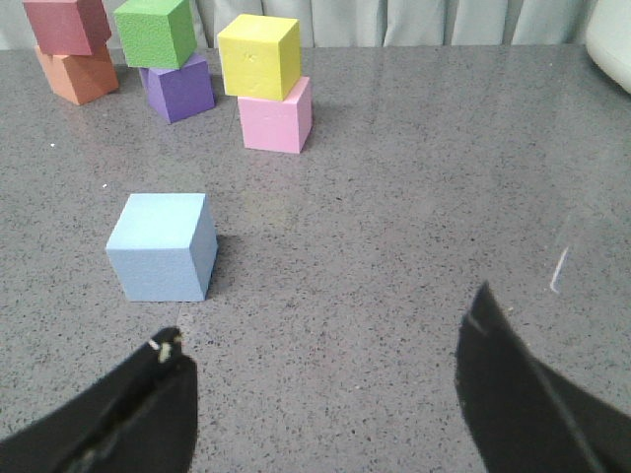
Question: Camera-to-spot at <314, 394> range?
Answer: 315 mm.

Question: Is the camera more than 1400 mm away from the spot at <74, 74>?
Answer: No.

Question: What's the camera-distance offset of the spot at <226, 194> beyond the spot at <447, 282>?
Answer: 89 mm.

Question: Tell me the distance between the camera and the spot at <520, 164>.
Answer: 497 mm.

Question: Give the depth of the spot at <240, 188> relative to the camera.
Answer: 477 mm.

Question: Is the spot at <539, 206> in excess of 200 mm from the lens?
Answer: Yes.

